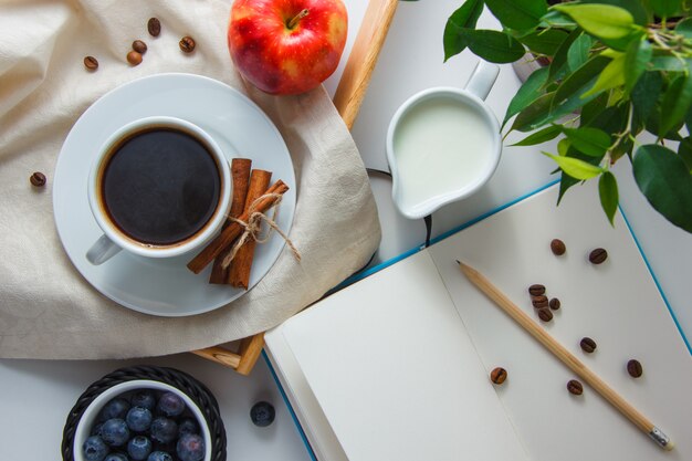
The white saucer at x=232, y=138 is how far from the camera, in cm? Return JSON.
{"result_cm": 61.9}

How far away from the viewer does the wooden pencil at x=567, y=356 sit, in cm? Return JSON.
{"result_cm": 63.7}

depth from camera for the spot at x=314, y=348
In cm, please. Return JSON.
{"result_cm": 61.2}

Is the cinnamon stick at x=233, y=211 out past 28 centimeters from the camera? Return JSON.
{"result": true}

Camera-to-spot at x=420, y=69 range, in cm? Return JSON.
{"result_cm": 67.0}

